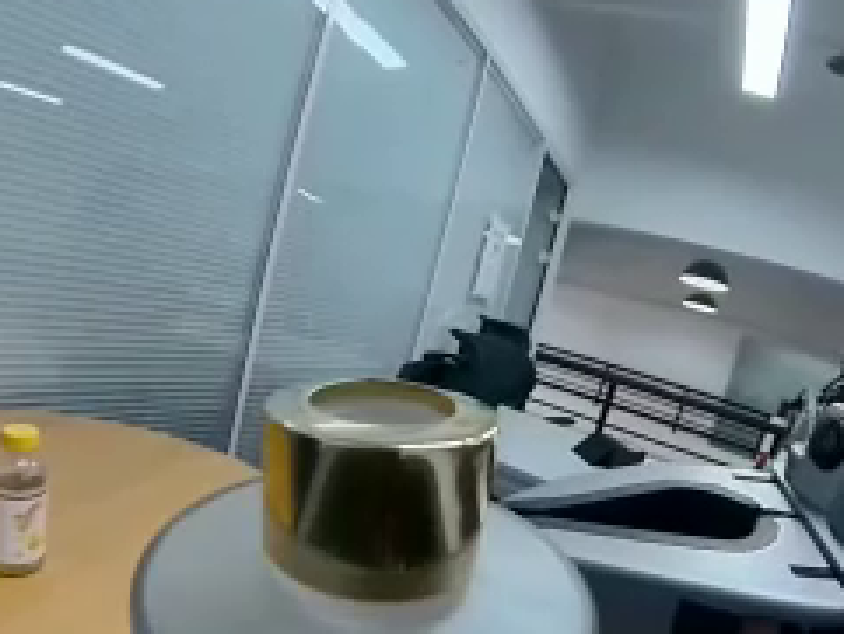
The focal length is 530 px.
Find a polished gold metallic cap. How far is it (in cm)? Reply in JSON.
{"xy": [372, 474], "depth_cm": 5.3}
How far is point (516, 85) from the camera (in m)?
2.52
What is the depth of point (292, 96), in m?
1.43
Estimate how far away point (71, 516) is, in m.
0.70
